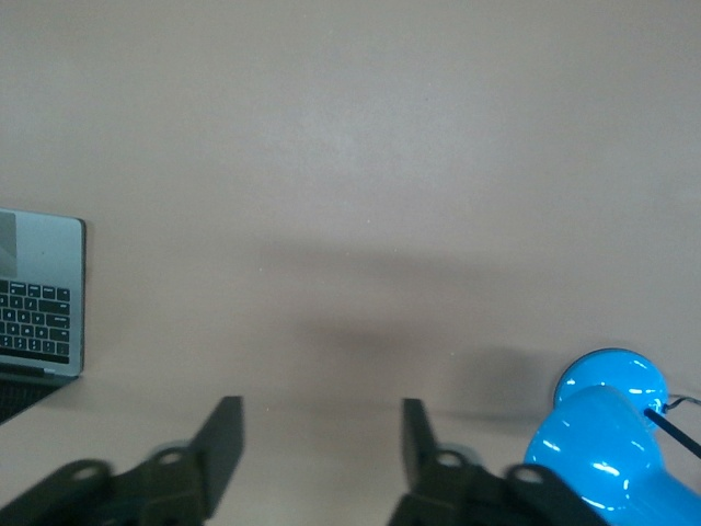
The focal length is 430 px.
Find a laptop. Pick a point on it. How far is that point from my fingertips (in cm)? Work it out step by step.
Where the fingertips would meet: at (325, 419), depth ≈ 16.4 cm
Laptop: at (42, 246), depth ≈ 53.1 cm
Ahead = object depth - fingertip depth = 53.1 - 16.4 = 36.7 cm
Right of the fingertips ≈ -38.3 cm
Down from the fingertips ≈ -8.3 cm
Total distance = √(ahead² + right² + down²) = √(36.7² + (-38.3)² + (-8.3)²) = 53.7 cm
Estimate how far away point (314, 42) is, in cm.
48.6
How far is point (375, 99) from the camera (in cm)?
49.5
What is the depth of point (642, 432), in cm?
32.5
